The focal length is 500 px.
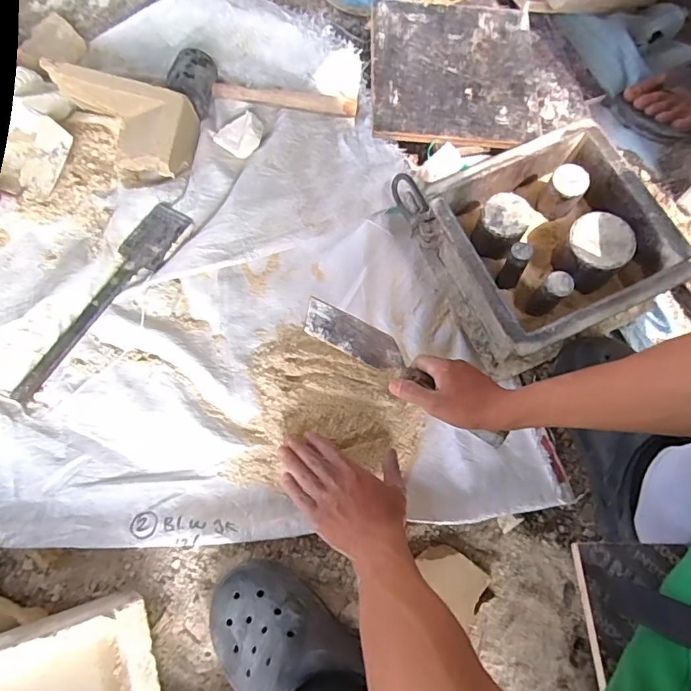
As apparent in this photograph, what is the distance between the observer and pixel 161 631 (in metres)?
0.532

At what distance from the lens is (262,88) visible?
30.91 inches

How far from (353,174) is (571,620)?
62.7 centimetres

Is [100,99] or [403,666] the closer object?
[403,666]

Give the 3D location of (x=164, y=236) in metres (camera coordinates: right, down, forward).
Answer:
(-0.248, -0.150, 0.688)

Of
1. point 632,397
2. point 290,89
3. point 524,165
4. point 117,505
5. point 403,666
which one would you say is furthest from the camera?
point 290,89

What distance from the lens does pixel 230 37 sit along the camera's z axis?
2.621 ft

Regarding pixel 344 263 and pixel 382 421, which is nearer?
pixel 382 421

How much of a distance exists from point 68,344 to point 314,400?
1.080 feet

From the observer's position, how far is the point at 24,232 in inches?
27.65

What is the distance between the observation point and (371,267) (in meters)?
0.704

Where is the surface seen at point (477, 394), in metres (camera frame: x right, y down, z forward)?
(0.135, 0.050, 0.515)

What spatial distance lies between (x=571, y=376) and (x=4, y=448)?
2.065 feet

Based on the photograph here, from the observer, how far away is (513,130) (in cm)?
72.2

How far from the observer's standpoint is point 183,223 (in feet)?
2.295

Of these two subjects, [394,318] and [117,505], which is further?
[394,318]

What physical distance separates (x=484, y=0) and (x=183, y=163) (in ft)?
1.828

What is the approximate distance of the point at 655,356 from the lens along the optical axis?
1.304 ft

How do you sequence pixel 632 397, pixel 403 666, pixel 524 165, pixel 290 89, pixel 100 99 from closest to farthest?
pixel 403 666, pixel 632 397, pixel 524 165, pixel 100 99, pixel 290 89

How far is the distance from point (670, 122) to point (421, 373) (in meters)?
0.594

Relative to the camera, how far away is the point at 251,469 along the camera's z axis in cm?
60.1

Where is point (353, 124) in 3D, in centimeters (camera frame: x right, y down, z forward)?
(1.2, -34.8, 78.9)

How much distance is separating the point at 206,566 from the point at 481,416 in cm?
34.7
